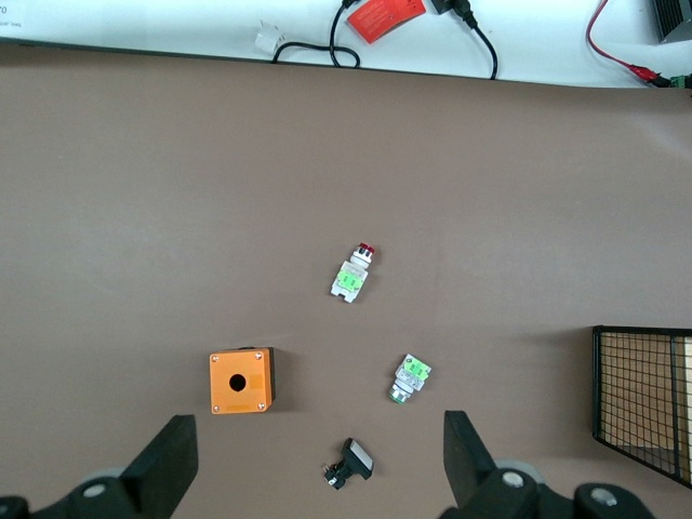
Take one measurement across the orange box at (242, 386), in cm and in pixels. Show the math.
Physical size ~ 7.9 cm
Edge pixels: (241, 349), (243, 412)
Apparent size = sqrt((243 - 241)**2 + (412 - 349)**2) = 63 px
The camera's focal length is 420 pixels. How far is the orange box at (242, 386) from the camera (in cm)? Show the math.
Depth = focal length * physical size / apparent size = 420 * 7.9 / 63 = 52.7 cm
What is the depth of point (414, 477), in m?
0.58
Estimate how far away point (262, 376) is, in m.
0.54
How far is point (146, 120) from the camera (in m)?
0.64
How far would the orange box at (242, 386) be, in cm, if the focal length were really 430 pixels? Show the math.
Depth = focal length * physical size / apparent size = 430 * 7.9 / 63 = 53.9 cm
